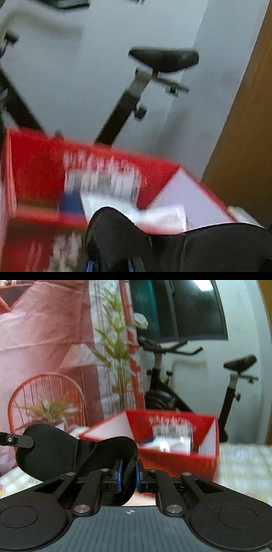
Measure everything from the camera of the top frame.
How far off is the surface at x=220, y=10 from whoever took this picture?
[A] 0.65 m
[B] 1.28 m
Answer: [B]
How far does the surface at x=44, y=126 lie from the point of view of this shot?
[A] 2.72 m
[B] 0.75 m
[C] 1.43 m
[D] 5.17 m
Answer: [C]
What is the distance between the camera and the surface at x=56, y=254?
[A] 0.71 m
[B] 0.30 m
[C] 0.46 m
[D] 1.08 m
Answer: [B]
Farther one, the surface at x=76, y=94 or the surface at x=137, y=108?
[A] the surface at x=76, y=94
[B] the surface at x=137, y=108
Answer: [A]
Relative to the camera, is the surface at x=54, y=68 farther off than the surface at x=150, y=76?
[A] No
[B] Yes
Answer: [B]
